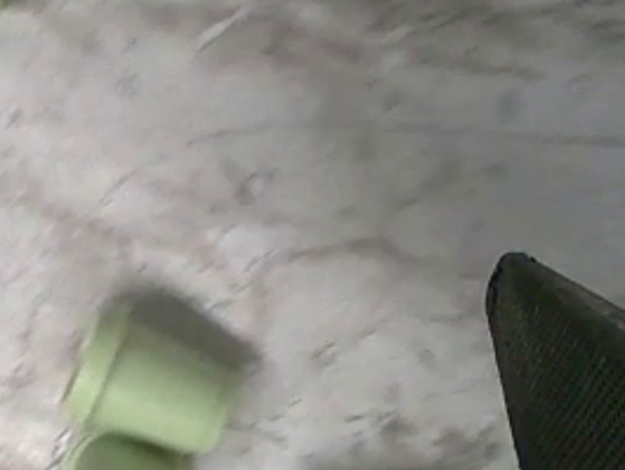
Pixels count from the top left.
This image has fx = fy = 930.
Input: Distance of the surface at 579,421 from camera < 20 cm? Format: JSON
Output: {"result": true}
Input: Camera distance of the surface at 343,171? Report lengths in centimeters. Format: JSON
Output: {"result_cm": 27.4}
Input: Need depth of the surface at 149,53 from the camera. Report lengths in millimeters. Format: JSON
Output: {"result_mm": 275}
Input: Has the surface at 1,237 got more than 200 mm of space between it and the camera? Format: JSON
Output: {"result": true}
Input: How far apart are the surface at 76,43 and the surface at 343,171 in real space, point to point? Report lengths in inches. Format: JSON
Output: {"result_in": 3.5}
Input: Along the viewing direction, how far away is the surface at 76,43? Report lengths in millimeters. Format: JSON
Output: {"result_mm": 275}
